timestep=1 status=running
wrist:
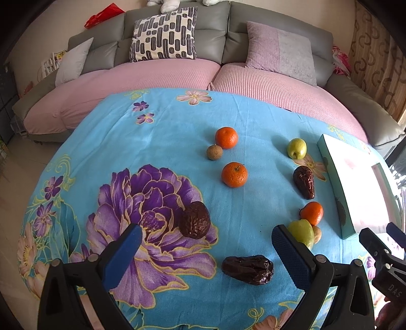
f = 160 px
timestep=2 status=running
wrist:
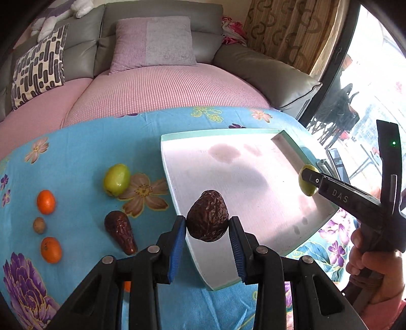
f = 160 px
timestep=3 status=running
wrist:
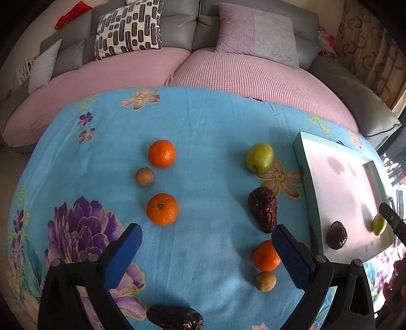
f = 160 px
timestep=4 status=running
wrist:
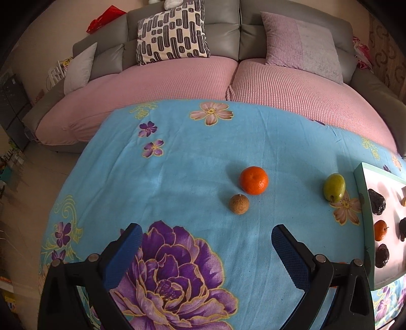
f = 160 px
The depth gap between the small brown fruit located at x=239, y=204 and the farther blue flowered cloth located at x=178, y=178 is 4.6 centimetres.
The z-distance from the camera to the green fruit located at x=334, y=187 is 17.1 centimetres.
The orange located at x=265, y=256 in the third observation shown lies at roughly 13.8 centimetres from the camera.
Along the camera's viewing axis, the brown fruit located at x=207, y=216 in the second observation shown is 11.7 centimetres out.
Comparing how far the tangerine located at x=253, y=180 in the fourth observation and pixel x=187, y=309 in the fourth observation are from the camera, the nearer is pixel x=187, y=309 in the fourth observation.
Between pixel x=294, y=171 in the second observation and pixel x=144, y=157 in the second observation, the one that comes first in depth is pixel x=144, y=157 in the second observation.
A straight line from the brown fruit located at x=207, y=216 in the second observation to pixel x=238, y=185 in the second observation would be 13.6 centimetres long.
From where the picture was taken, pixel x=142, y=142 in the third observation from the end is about 25.8 centimetres away.
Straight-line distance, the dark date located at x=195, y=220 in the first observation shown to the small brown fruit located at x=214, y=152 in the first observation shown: 11.5 centimetres.
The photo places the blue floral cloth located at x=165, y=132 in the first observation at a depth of 27.5 centimetres.
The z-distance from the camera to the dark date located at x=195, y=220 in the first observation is 15.8 centimetres.
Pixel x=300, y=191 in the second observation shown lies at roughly 26.4 centimetres from the camera.
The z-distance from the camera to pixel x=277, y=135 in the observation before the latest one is 26.1 centimetres.
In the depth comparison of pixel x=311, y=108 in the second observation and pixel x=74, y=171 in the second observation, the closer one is pixel x=74, y=171 in the second observation.
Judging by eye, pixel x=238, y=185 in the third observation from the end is 24.2 centimetres from the camera.
